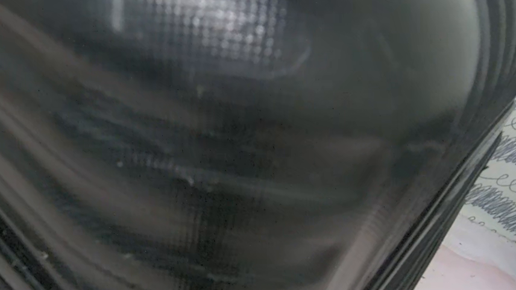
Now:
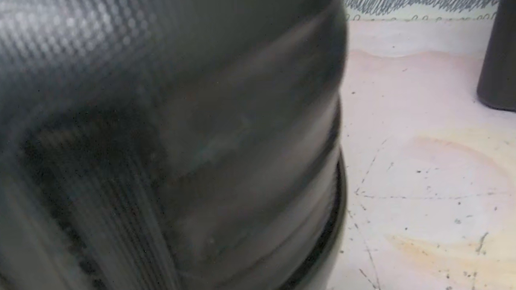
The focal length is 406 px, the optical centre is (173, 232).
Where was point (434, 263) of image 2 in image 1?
out of view
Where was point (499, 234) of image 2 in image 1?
out of view
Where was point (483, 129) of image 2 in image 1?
out of view
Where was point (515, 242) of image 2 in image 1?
out of view
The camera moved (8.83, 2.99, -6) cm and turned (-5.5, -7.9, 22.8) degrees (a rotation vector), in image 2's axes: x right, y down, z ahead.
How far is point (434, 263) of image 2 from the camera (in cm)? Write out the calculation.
In image 1: out of view, so can't triangulate
Depth: about 24.9 cm
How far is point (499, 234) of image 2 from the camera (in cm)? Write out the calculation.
In image 1: out of view, so can't triangulate
Depth: about 25.3 cm
